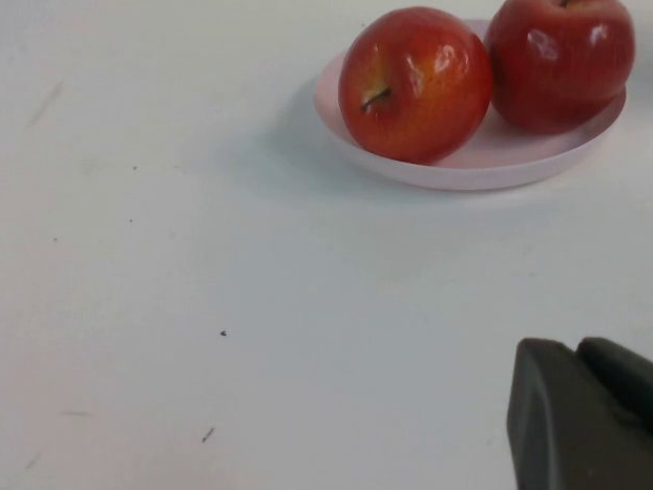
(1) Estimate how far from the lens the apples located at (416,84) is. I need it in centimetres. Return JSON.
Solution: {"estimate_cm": 30.6}
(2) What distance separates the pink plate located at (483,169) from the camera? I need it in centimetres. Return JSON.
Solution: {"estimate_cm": 32.0}
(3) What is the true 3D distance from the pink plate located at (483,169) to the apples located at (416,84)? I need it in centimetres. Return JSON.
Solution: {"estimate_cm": 5.5}
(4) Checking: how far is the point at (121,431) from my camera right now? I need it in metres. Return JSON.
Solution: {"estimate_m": 0.254}
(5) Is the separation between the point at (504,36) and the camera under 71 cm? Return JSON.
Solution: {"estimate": true}
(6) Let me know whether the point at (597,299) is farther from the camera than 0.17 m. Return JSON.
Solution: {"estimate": true}
